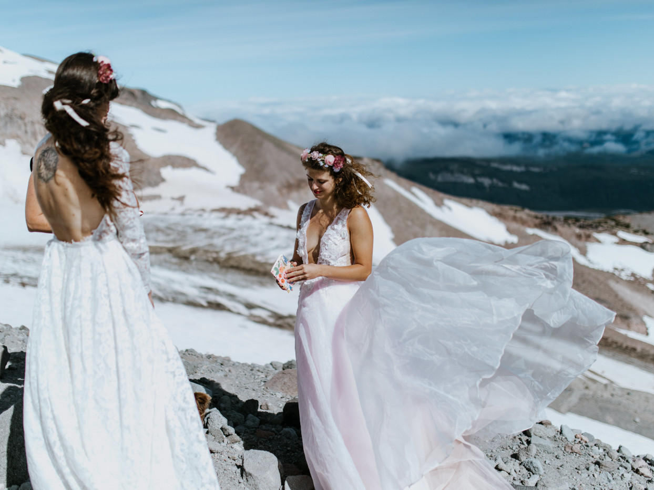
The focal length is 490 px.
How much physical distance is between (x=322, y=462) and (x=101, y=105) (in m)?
2.47

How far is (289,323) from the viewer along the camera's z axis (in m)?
13.5

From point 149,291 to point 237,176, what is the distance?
30427 mm

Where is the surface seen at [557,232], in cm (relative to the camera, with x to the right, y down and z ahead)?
(1800, -95, 3890)

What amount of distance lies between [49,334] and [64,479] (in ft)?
2.51

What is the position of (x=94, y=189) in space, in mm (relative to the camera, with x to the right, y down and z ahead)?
(-1166, -279, 2423)

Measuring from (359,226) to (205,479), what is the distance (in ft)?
6.24

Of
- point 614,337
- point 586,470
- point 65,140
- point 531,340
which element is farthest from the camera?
point 614,337

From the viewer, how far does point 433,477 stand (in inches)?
133

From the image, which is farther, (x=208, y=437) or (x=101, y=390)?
(x=208, y=437)

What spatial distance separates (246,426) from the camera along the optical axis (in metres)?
4.38

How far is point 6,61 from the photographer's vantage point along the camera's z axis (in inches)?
1258

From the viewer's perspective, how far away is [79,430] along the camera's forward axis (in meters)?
2.56

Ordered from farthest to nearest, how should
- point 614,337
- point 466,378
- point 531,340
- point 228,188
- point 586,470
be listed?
point 228,188 > point 614,337 > point 586,470 > point 531,340 > point 466,378

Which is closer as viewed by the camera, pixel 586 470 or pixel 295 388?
pixel 586 470

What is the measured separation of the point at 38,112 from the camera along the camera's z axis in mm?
26823

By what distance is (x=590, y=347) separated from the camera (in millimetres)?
3697

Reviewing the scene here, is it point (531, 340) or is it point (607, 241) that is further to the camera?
point (607, 241)

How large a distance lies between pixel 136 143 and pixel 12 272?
72.1 feet

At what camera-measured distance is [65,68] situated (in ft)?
7.81

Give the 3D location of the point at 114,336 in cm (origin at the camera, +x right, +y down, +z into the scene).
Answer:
(-113, 48, 257)

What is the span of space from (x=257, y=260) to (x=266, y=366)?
11.6 metres

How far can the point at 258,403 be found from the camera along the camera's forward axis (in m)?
5.13
